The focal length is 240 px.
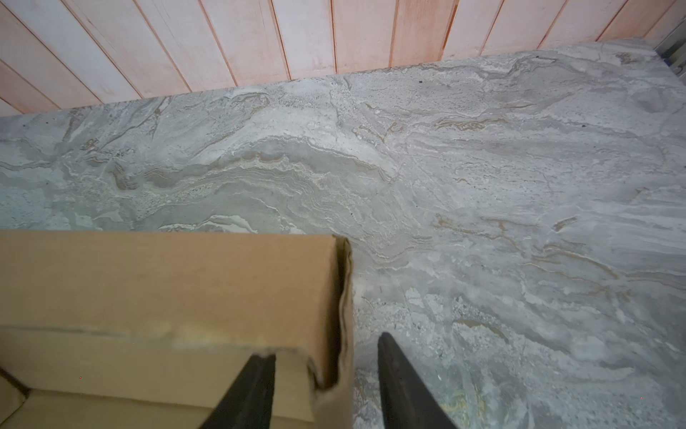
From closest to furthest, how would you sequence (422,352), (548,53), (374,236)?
(422,352) → (374,236) → (548,53)

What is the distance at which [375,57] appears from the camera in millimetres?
311

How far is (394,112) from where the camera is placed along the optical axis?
28.4 centimetres

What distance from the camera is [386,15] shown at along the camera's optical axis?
272 mm

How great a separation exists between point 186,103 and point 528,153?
415 mm

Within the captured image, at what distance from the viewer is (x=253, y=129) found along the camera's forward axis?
299 millimetres

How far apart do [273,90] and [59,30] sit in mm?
248

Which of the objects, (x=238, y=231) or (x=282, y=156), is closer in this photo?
(x=238, y=231)

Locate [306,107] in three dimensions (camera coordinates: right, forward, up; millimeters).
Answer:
(-25, 304, 120)

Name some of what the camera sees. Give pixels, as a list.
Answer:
- wall (167, 282)

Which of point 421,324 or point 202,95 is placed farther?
point 202,95

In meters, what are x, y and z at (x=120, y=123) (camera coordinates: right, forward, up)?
(-0.281, 0.330, 0.111)

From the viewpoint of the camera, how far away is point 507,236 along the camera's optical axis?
8.42 inches

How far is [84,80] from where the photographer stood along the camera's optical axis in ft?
1.09

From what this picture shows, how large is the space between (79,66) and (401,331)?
48.1cm

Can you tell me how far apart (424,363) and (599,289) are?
15.0cm

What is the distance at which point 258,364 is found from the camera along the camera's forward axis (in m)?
0.08

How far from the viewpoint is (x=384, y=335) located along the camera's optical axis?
90 mm
